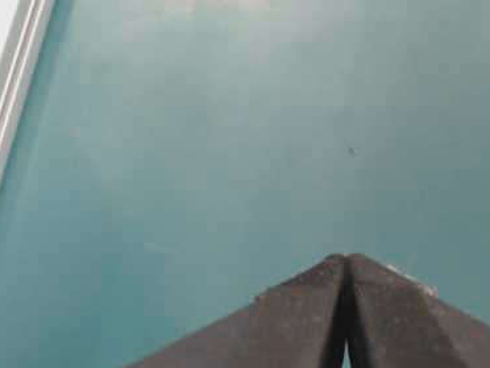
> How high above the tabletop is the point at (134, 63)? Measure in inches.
0.0 in.
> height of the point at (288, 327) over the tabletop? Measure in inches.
6.7 in.
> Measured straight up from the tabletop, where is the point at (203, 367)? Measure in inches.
7.1 in.
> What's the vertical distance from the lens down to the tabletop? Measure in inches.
10.0 in.
